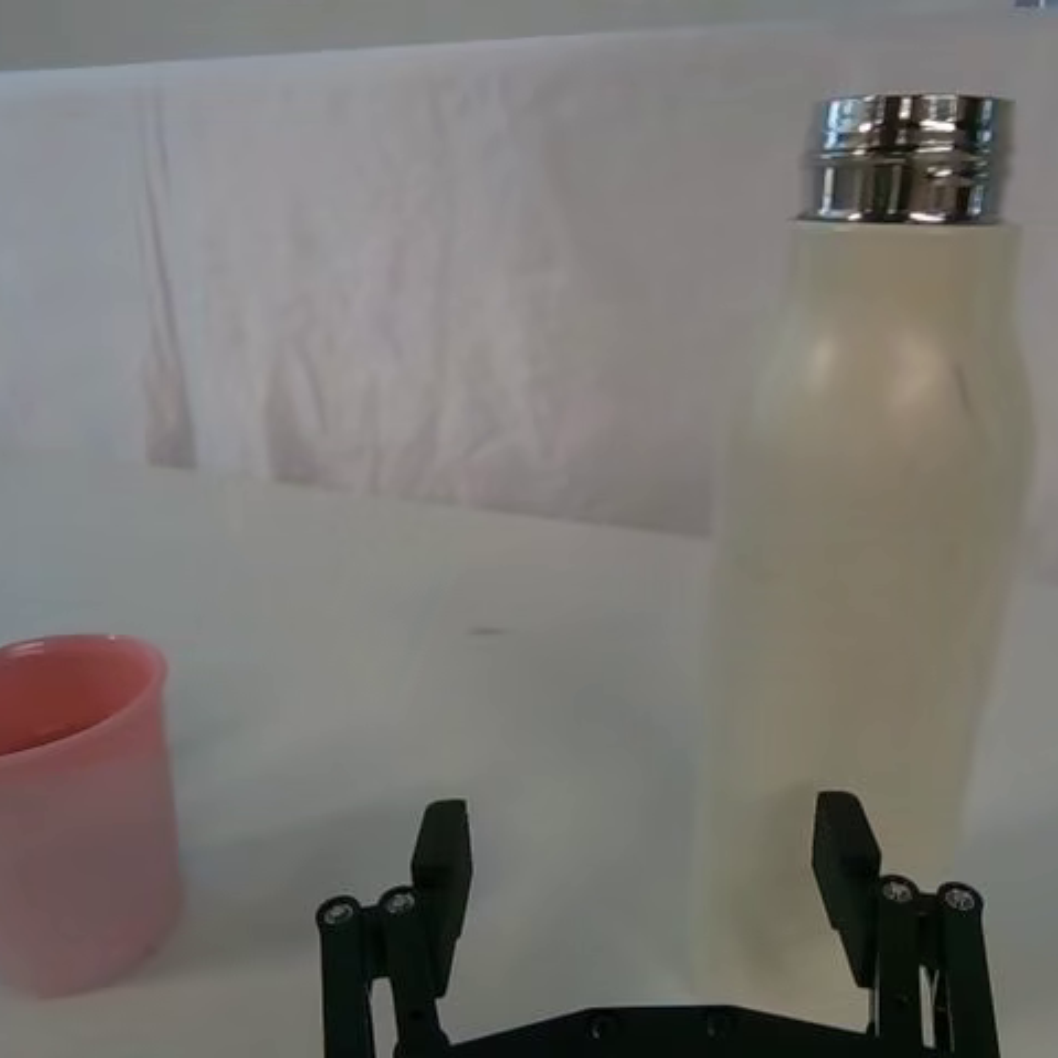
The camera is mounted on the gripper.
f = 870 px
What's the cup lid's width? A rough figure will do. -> Around 23 mm
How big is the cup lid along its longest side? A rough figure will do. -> Around 37 mm
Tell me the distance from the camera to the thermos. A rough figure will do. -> Around 170 mm
